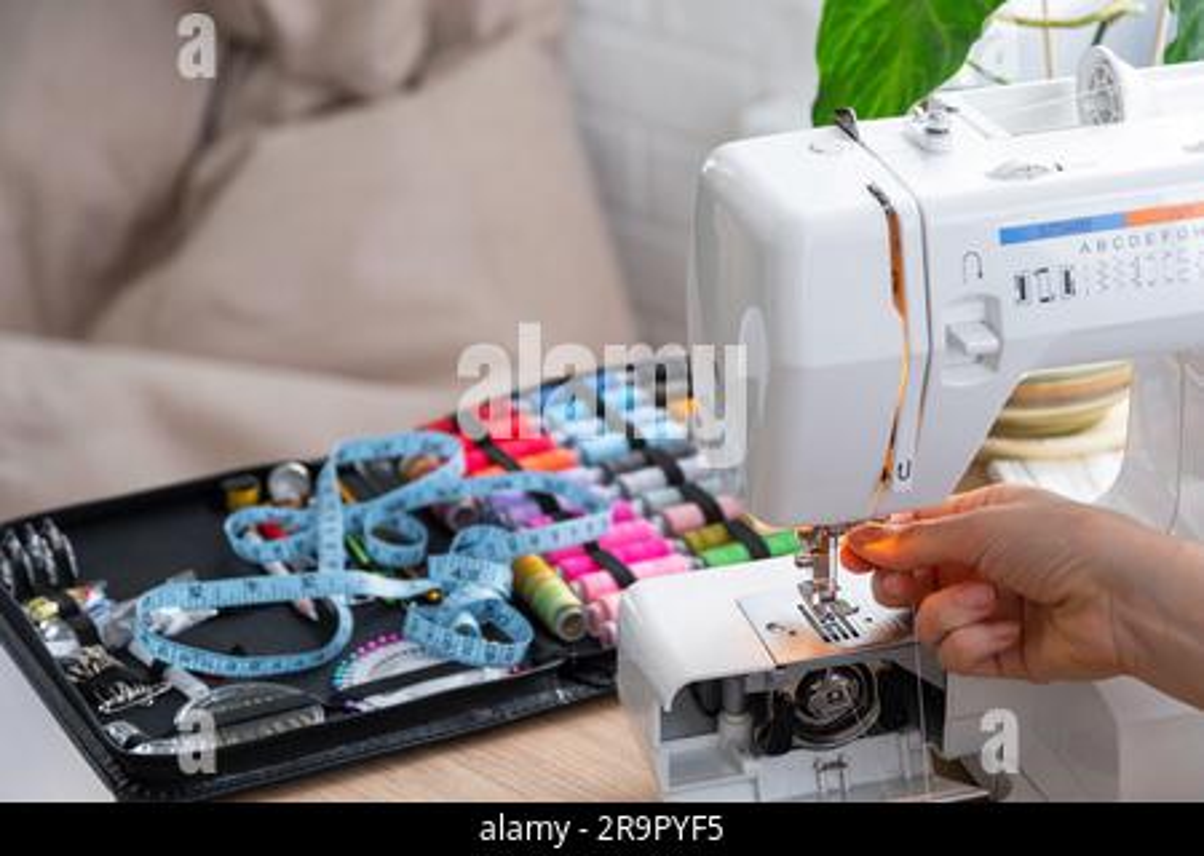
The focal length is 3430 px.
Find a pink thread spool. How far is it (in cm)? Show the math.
Position in the image: (619, 555)
Endpoints: (560, 571), (670, 547)
Size in the image = √((670 − 560)² + (571 − 547)²) = 113 px
Physical size ≈ 6.0 cm
Depth = focal length × physical size ÷ size in the image = 3430 × 6.0 ÷ 113 = 182.1 cm
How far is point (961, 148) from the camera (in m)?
1.539
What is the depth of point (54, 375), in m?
2.082
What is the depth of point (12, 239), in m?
2.272
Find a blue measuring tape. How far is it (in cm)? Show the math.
Position in the image: (367, 520)
Endpoints: (137, 616), (608, 514)
Size in the image = √((608 − 137)² + (616 − 514)²) = 482 px
Physical size ≈ 25.8 cm
Depth = focal length × physical size ÷ size in the image = 3430 × 25.8 ÷ 482 = 183.6 cm
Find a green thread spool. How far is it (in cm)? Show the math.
Position in the image: (742, 552)
Endpoints: (702, 557), (798, 541)
Size in the image = √((798 − 702)² + (557 − 541)²) = 97 px
Physical size ≈ 5.3 cm
Depth = focal length × physical size ÷ size in the image = 3430 × 5.3 ÷ 97 = 187.4 cm
